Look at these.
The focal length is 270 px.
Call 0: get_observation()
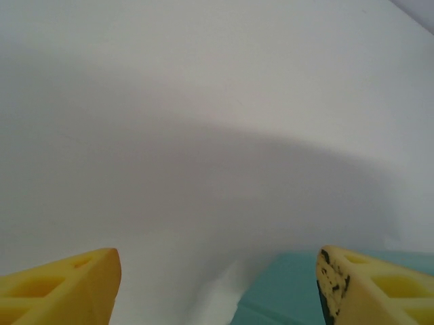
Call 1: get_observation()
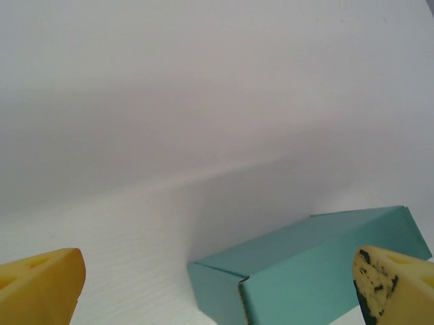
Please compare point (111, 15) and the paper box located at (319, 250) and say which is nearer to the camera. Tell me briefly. The paper box located at (319, 250), I think.
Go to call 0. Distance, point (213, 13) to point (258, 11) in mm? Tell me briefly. My estimate is 57 mm.
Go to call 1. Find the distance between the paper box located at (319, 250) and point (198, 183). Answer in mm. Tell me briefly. Roughly 125 mm in a straight line.
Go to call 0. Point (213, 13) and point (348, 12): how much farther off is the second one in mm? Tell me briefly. My estimate is 146 mm.
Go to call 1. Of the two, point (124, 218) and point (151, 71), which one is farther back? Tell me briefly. Point (151, 71) is farther.
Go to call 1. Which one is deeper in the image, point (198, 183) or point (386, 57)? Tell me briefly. The farther one is point (386, 57).
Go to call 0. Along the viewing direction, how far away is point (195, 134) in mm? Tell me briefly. Its depth is about 179 mm.
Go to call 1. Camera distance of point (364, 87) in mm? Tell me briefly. It's 382 mm away.
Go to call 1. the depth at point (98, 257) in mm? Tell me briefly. Somewhere near 208 mm.
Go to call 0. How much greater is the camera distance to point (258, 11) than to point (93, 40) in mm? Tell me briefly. It's 94 mm farther away.
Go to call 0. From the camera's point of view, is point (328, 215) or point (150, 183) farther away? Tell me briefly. It would be point (328, 215).
